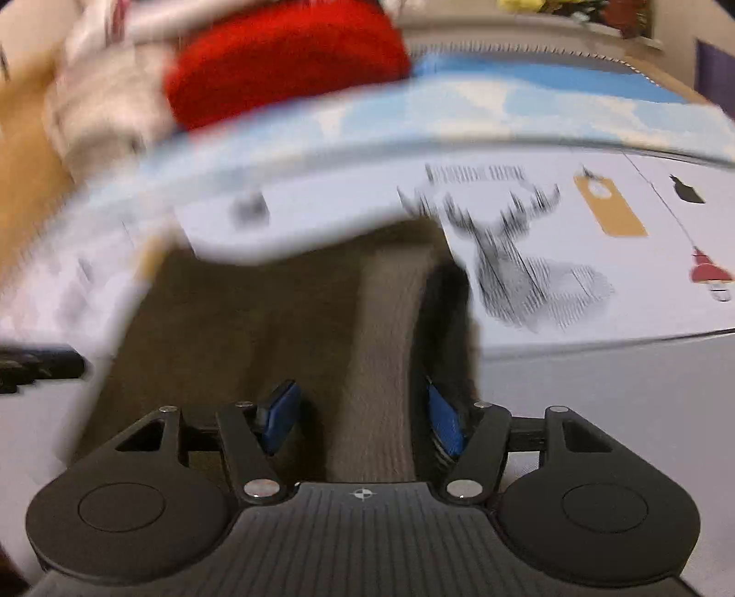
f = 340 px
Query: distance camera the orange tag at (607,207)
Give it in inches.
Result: 11.9 inches
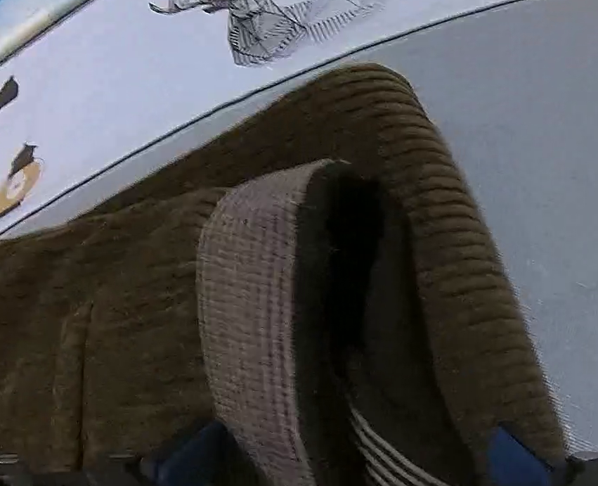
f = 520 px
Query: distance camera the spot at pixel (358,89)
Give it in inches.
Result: 6.9 inches
